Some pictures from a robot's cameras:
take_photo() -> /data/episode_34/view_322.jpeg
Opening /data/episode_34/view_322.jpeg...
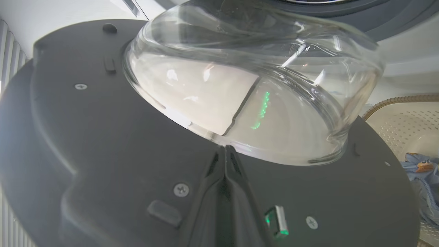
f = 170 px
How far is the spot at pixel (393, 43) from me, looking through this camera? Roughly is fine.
23 cm
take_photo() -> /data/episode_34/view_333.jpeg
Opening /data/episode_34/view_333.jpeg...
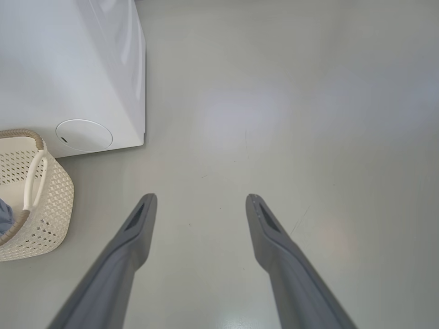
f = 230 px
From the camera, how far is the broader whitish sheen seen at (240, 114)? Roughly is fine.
55 cm
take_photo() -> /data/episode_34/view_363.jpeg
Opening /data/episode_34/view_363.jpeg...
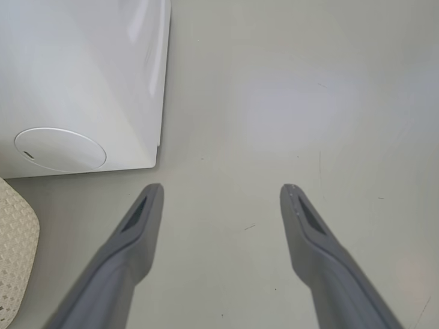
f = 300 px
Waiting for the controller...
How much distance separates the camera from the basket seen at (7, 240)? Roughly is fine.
32 cm
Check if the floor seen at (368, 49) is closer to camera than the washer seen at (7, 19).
Nope
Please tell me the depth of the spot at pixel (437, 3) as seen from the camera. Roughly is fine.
57 cm
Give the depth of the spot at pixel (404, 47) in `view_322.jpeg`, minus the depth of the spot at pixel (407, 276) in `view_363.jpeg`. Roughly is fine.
-11 cm
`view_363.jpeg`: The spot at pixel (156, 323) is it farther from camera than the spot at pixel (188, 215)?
Nope
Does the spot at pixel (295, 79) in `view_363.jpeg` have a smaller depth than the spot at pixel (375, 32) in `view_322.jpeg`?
Nope
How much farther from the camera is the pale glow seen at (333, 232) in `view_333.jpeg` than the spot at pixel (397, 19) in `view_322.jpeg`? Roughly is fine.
22 cm
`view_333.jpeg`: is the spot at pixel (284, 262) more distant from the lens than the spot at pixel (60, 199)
Nope
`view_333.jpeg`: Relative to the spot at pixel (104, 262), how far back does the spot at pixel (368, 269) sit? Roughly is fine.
32 cm
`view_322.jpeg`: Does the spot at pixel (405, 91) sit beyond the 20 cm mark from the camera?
Yep
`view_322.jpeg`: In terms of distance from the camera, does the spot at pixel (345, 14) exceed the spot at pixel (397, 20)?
Yep
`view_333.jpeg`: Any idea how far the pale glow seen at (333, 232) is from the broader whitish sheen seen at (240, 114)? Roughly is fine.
31 cm
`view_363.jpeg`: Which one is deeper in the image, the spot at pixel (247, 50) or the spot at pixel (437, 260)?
The spot at pixel (247, 50)
